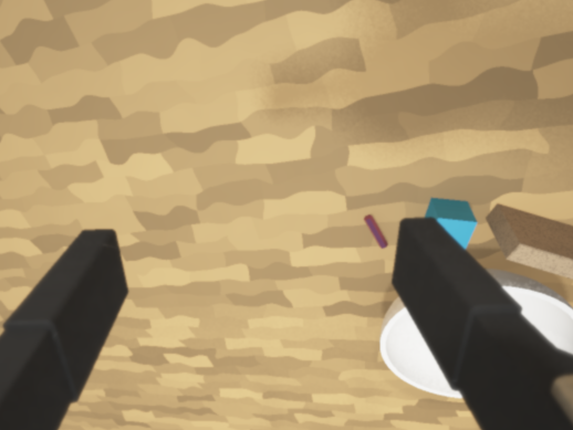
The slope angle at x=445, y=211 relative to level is 90 deg.
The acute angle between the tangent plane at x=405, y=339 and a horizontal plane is 47 deg.
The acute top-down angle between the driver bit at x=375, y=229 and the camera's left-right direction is 60 deg.
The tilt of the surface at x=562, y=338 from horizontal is 68 deg.
